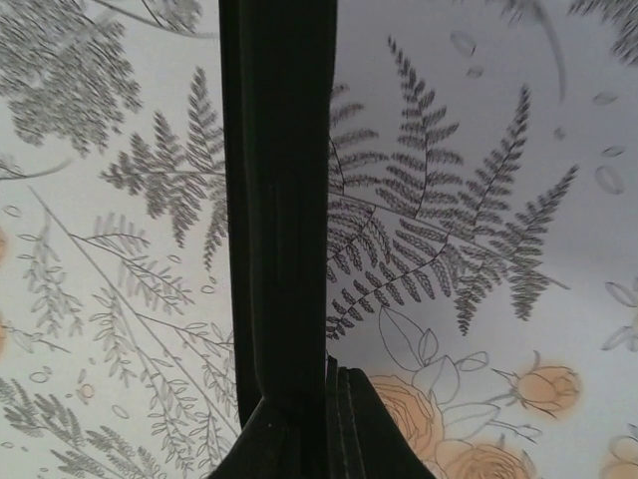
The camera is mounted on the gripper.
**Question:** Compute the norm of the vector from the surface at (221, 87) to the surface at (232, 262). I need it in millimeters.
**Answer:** around 60 mm

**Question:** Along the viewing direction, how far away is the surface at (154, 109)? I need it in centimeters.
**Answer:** around 14.9 cm

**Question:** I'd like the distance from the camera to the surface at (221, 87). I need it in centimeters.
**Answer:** around 14.3 cm

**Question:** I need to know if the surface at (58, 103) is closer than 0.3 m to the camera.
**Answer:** yes

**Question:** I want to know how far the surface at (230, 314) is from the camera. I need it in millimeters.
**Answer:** around 157 mm

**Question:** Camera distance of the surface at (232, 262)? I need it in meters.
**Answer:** around 0.152 m

